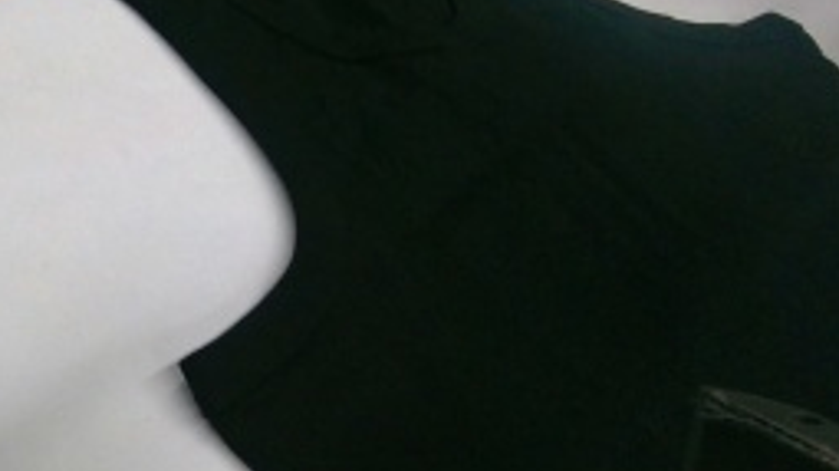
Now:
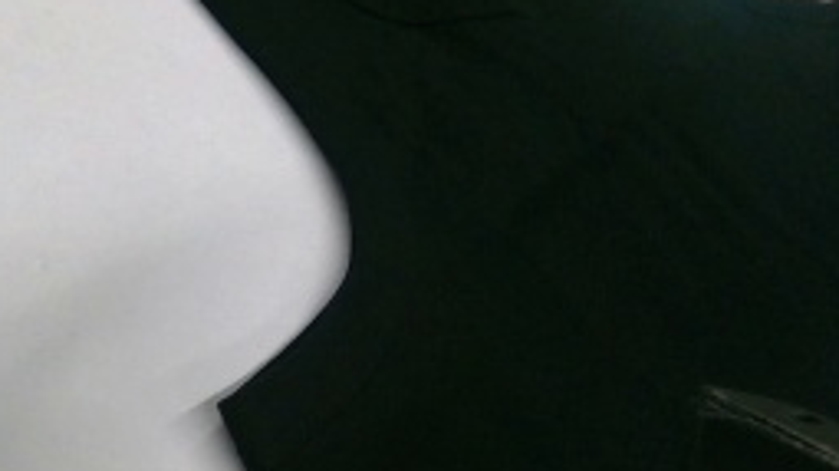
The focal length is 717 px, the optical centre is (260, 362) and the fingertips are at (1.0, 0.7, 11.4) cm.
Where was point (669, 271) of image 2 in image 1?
[571, 256]
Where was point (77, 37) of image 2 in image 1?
[68, 84]
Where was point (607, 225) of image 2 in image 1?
[517, 220]
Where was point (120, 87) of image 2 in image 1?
[104, 122]
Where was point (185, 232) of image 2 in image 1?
[157, 234]
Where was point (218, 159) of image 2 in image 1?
[186, 176]
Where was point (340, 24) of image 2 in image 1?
[292, 63]
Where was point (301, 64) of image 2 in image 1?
[257, 96]
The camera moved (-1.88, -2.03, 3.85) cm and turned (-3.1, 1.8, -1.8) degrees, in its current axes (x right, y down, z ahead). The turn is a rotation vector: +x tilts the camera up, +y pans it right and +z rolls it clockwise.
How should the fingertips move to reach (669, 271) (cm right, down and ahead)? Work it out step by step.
In image 1: (571, 256)
Lens distortion: small
Corrected for the turn = (571, 256) rotated by (3.1, -1.8, 1.8) degrees = (551, 227)
Disparity in x = 551 - 669 = -118 px
Pixels from centre = 551 - 260 = 291 px
Depth = (focal length * move right - pixels from centre * move ahead) / disparity = (717 * (-1.88) - 291 * 3.85) / (-118) = (-1347.96 - 1120.35) / (-118) = -2468.31 / (-118) = 20.9 cm
Right of the camera = (x - centre x) * depth / focal length = (669 - 260) * 20.9 / 717 = 11.9 cm
Down from the camera = (y - centre y) * depth / focal length = (271 - 362) * 20.9 / 717 = -2.7 cm
From the fingertips = (right, down, depth) - fingertips = (11.9, -2.7, 20.9) - (1.0, 0.7, 11.4) = (10.9, -3.4, 9.5) cm
Between the fingers? no
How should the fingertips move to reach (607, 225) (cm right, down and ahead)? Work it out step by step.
In image 1: (517, 220)
Lens distortion: small
Corrected for the turn = (517, 220) rotated by (3.1, -1.8, 1.8) degrees = (500, 189)
Disparity in x = 500 - 607 = -107 px
Pixels from centre = 500 - 260 = 240 px
Depth = (focal length * move right - pixels from centre * move ahead) / disparity = (717 * (-1.88) - 240 * 3.85) / (-107) = (-1347.96 - 924) / (-107) = -2271.96 / (-107) = 21.2 cm
Right of the camera = (x - centre x) * depth / focal length = (607 - 260) * 21.2 / 717 = 10.3 cm
Down from the camera = (y - centre y) * depth / focal length = (225 - 362) * 21.2 / 717 = -4.1 cm
From the fingertips = (right, down, depth) - fingertips = (10.3, -4.1, 21.2) - (1.0, 0.7, 11.4) = (9.3, -4.8, 9.8) cm
Between the fingers? no
